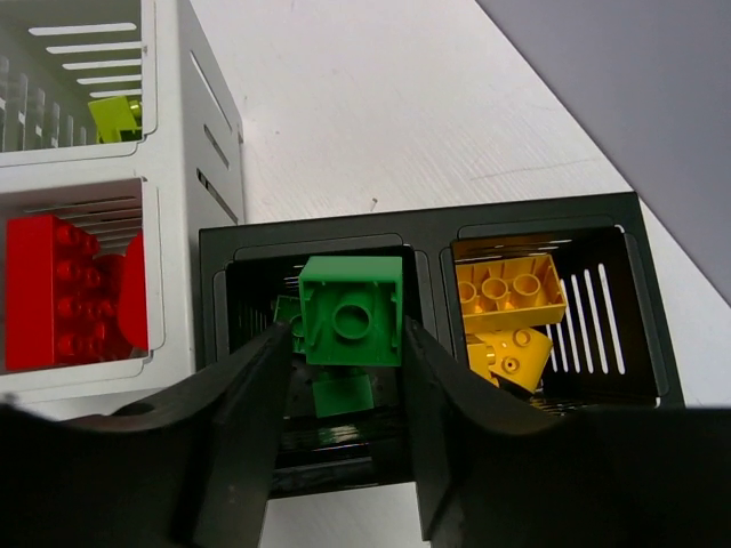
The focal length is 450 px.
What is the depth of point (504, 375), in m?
0.241
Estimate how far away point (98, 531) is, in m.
0.051
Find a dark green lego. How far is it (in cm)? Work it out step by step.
Pixel: (351, 296)
Edge pixels: (351, 257), (351, 365)
Span in the image = 365 - 257 = 108 px
True span ≈ 3.7 cm
Distance = focal length * true span / span in the image = 450 * 3.7 / 108 = 15.4 cm
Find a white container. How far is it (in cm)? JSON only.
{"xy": [174, 183], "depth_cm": 18.3}
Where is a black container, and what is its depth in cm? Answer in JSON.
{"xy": [252, 263], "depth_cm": 18.1}
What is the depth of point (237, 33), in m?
0.345
